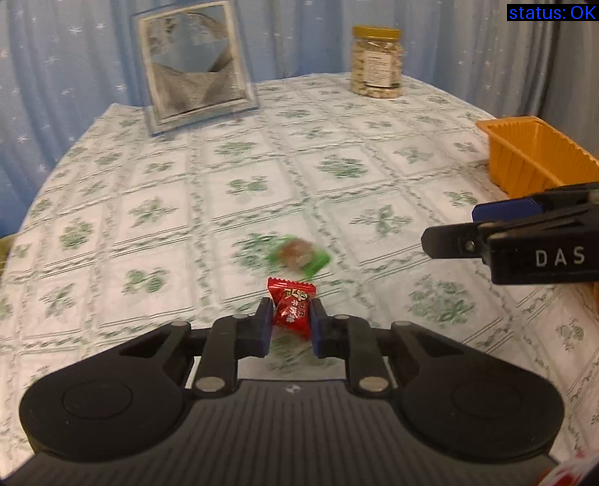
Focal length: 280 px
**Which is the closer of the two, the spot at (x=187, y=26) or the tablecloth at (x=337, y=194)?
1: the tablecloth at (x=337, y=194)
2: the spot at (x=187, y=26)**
1

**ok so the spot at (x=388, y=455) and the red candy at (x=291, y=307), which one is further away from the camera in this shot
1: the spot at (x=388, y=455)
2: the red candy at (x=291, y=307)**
2

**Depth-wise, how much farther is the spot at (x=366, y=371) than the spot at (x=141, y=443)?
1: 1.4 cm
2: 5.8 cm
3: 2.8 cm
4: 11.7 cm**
3

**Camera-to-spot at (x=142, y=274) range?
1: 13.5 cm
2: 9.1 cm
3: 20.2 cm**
3

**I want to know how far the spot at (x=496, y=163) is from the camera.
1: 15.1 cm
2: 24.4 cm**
2

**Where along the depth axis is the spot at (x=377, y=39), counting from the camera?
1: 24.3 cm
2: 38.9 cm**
2

